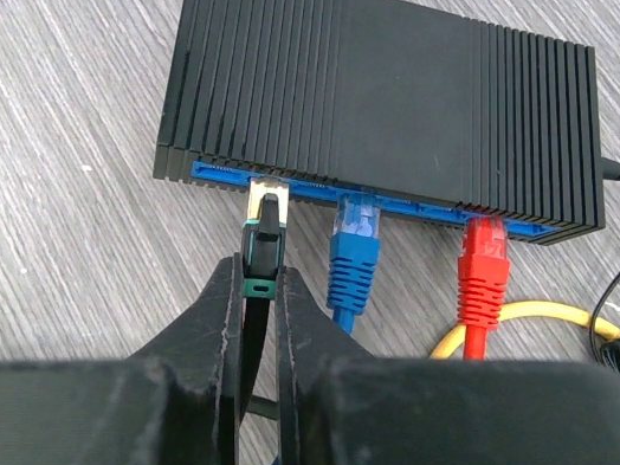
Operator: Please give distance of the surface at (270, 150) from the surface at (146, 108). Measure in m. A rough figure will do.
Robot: 0.09 metres
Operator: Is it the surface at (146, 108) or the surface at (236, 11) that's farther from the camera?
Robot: the surface at (146, 108)
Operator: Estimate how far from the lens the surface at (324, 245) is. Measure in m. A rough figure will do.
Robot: 0.20 metres
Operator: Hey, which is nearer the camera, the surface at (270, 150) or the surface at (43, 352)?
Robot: the surface at (270, 150)
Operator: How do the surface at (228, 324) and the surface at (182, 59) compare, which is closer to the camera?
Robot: the surface at (228, 324)
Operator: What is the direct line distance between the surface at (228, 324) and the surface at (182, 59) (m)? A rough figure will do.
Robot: 0.08 metres
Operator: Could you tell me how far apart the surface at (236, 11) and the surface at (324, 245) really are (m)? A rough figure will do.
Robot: 0.09 metres
